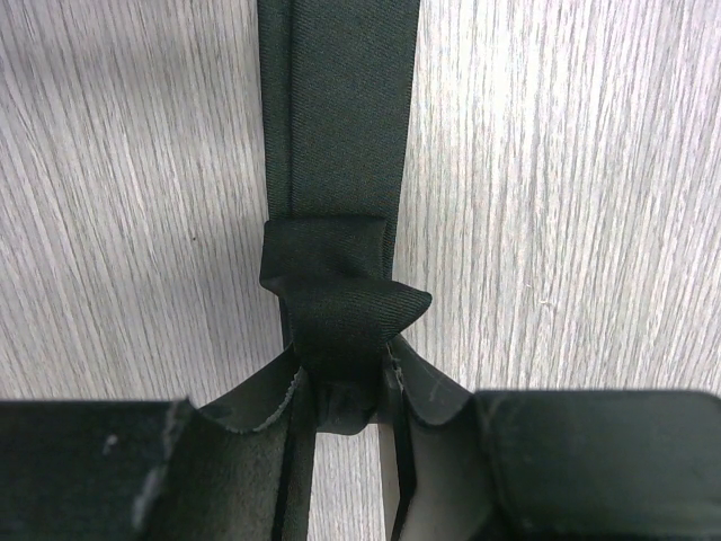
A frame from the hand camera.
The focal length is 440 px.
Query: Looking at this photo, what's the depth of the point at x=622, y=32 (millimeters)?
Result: Looks like 122 mm.
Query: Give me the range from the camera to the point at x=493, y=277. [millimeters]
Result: Estimated at 148 mm.
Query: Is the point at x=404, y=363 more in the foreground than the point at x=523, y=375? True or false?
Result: True
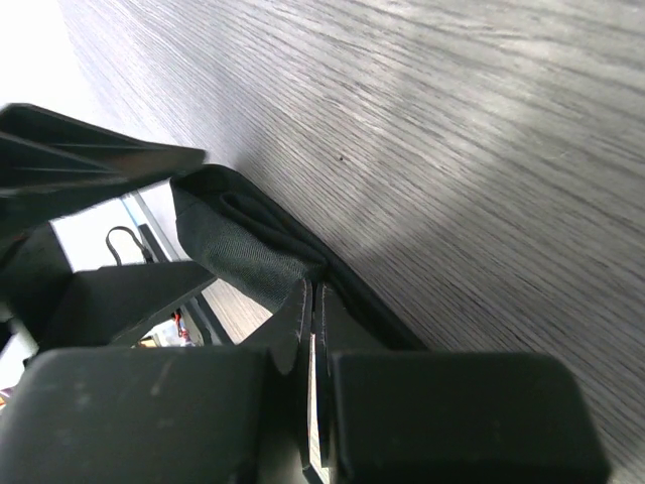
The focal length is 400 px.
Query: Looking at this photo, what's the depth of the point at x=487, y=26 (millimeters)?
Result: Looks like 72 mm.
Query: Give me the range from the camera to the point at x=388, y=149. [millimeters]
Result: Estimated at 104 mm.
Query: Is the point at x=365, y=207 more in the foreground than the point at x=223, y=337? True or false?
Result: True
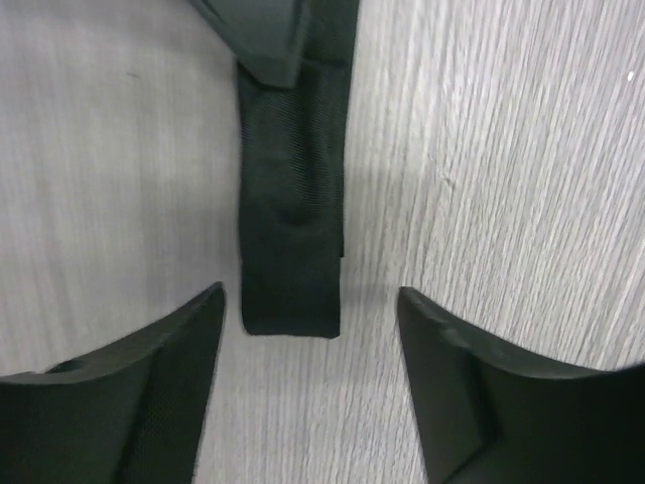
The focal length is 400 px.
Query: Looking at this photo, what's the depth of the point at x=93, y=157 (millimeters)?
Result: Looks like 147 mm.
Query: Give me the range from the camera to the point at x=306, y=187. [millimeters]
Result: Estimated at 148 mm.
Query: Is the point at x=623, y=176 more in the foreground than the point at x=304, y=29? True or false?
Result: False
